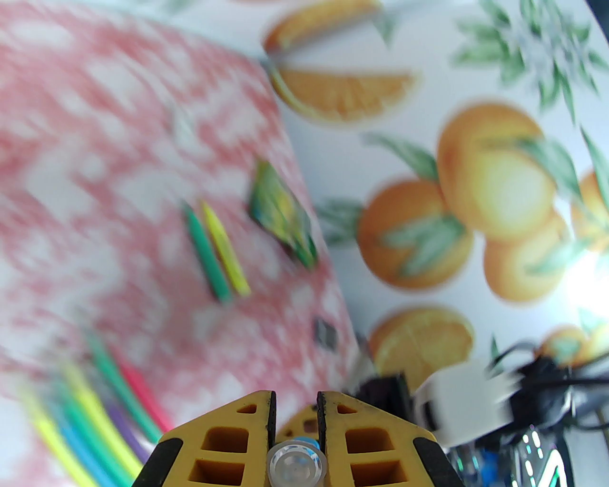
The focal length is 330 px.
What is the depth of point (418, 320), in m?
0.729
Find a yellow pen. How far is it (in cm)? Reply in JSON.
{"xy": [214, 225], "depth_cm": 36.9}
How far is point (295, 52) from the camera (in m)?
0.648
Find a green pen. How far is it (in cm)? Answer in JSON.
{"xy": [208, 259], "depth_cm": 35.0}
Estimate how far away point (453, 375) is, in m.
0.131
